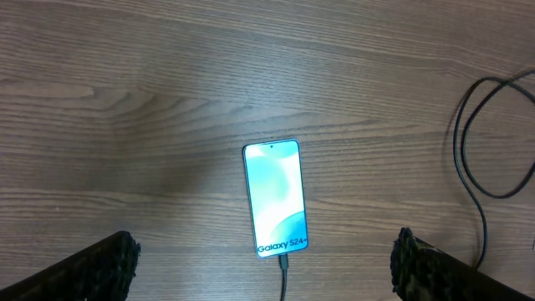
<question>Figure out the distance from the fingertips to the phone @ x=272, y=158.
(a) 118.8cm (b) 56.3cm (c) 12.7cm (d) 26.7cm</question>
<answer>(d) 26.7cm</answer>
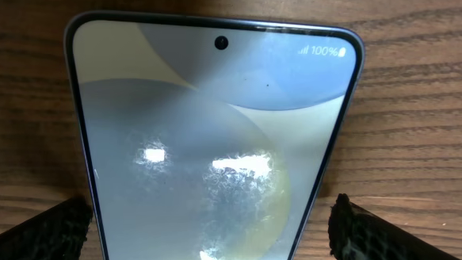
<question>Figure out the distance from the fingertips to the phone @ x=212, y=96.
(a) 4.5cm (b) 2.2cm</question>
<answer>(a) 4.5cm</answer>
